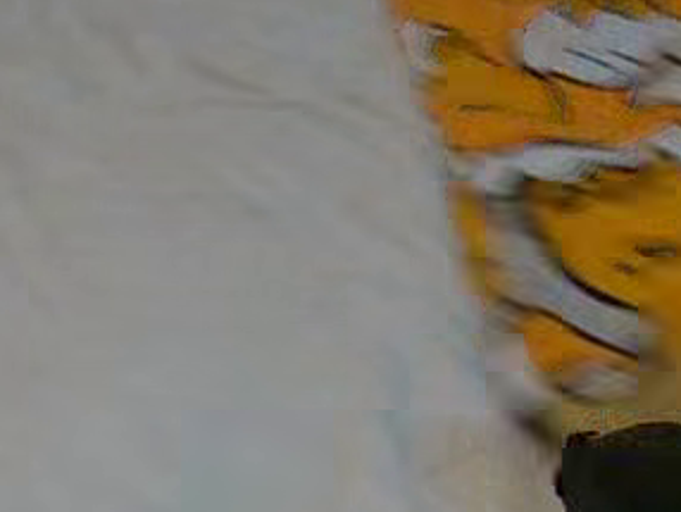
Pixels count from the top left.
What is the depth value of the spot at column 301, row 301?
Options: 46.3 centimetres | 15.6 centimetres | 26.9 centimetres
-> 46.3 centimetres
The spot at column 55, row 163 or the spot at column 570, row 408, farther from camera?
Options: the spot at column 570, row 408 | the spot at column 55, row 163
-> the spot at column 55, row 163
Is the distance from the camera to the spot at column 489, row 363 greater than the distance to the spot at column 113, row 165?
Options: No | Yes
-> No
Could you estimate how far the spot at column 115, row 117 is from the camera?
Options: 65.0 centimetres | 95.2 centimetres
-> 65.0 centimetres
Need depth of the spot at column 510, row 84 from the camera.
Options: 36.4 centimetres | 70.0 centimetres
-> 70.0 centimetres
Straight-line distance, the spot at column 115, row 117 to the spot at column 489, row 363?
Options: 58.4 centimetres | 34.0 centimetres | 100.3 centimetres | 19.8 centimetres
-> 34.0 centimetres
